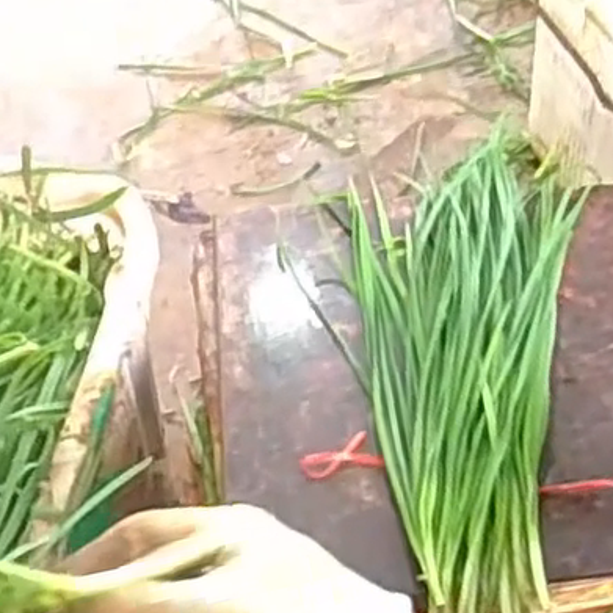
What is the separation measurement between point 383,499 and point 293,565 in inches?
14.00

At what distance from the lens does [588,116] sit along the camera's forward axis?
106.1cm

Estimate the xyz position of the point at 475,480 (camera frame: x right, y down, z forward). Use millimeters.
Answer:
(125, 127, 712)

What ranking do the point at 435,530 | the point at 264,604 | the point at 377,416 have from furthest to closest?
1. the point at 377,416
2. the point at 435,530
3. the point at 264,604

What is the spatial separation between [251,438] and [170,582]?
0.395 meters

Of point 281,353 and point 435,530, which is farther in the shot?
point 281,353

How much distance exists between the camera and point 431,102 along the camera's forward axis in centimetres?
135.8

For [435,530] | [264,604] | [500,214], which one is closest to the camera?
[264,604]

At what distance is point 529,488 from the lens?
2.338 feet

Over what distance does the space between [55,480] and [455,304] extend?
13.76 inches

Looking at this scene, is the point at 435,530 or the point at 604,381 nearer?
the point at 435,530

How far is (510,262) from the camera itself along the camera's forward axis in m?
0.818

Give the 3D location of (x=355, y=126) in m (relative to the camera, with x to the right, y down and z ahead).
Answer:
(0.069, -0.253, 1.341)

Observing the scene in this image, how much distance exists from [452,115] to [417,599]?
31.53 inches

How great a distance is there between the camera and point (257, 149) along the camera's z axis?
132.3 cm

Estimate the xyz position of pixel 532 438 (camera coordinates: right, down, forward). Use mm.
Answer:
(172, 100, 733)

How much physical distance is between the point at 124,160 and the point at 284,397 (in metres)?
0.648

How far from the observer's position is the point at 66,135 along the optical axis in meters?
1.358

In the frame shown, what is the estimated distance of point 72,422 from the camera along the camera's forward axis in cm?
69.1

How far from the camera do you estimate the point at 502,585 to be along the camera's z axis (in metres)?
0.688

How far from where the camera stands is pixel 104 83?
1.413 metres

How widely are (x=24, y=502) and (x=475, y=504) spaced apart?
312 mm

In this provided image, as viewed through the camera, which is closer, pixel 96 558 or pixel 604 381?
pixel 96 558
